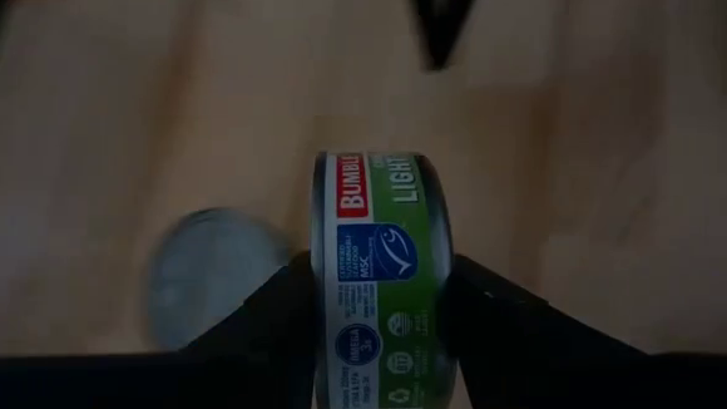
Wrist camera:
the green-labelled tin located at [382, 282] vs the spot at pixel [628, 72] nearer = green-labelled tin located at [382, 282]
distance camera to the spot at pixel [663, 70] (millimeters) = 202
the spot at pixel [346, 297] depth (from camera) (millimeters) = 85
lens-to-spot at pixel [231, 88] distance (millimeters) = 287
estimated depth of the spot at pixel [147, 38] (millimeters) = 331
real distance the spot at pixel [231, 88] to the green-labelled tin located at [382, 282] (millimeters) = 245
